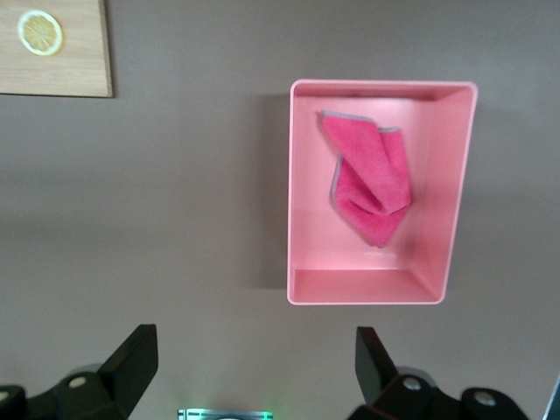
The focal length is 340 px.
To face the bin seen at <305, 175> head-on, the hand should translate 0.05 m right and 0.07 m up.
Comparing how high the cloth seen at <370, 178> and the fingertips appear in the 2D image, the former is higher.
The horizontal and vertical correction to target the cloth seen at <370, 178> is 0.15 m right and 0.07 m up.
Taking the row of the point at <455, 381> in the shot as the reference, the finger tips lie above it.
